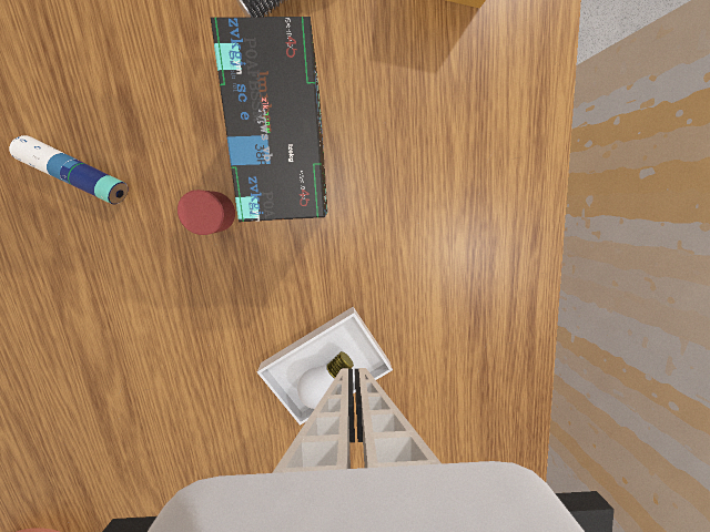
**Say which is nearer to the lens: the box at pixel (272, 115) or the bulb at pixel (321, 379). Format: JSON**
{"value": "box"}

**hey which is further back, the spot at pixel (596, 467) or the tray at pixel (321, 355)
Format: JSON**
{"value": "spot at pixel (596, 467)"}

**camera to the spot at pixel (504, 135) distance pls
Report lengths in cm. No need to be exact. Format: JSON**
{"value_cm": 23}

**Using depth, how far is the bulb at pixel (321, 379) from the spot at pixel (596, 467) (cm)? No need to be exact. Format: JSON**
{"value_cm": 72}

